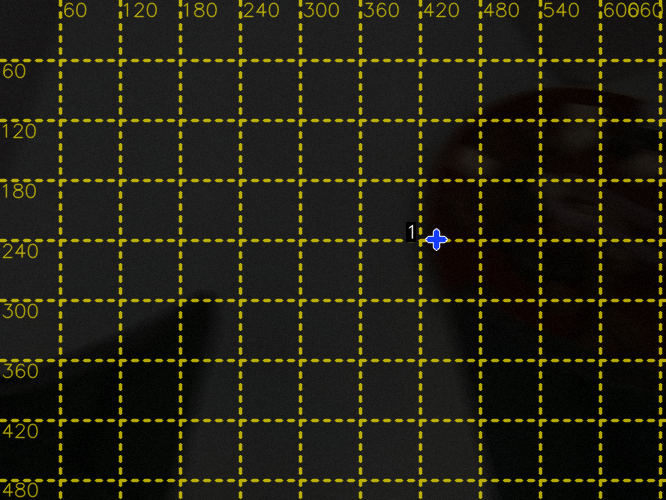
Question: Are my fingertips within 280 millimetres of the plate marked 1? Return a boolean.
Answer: true

